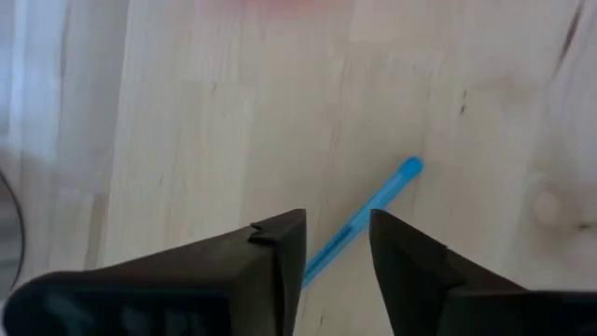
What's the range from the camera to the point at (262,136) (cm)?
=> 16.8 cm
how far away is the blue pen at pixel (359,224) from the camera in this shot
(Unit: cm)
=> 15.4 cm
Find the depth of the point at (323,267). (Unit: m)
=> 0.160 m
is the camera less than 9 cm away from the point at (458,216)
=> no
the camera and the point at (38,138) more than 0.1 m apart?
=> yes
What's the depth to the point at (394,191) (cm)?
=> 14.9 cm
